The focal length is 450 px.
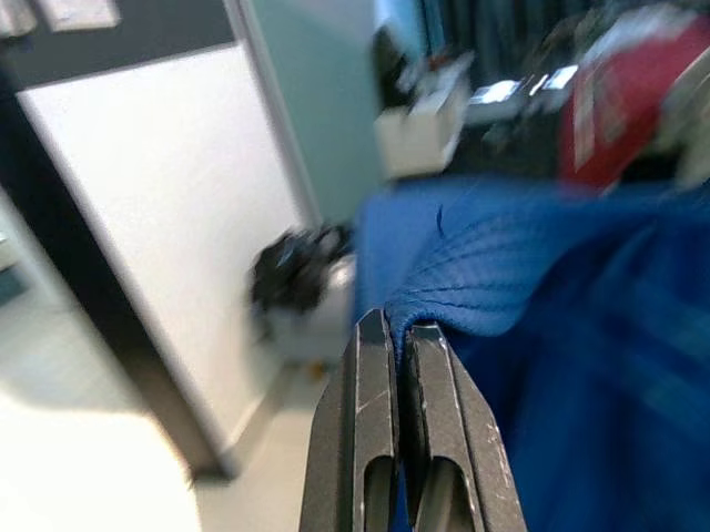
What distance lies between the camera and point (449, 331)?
0.10 meters

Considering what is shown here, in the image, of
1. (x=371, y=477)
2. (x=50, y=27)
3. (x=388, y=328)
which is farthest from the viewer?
(x=50, y=27)

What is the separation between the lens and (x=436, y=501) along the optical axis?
67 millimetres

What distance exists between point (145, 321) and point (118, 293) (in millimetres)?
83

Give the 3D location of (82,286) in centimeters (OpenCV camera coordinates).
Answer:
(-55.0, 4.3, 90.6)

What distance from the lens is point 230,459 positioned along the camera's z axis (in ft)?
3.66

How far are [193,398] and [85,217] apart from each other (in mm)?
455

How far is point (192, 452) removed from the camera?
3.599 feet

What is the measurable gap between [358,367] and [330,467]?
0.02 meters

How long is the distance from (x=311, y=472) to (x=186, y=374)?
104.6cm

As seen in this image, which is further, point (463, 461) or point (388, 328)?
point (388, 328)

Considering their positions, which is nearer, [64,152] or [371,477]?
[371,477]

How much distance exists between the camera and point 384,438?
0.07m

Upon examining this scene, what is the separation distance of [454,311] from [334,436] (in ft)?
0.13

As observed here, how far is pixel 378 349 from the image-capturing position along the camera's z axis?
84 mm

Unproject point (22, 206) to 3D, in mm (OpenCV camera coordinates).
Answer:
(-625, -110, 844)

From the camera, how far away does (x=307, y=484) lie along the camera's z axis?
71 millimetres

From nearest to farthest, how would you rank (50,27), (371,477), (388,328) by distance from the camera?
1. (371,477)
2. (388,328)
3. (50,27)

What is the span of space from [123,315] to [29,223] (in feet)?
0.80

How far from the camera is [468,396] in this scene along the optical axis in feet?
0.25

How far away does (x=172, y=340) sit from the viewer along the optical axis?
99.9 centimetres

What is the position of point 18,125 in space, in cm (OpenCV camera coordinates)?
(-58.4, -24.2, 77.9)

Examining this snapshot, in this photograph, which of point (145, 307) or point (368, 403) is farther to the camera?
point (145, 307)
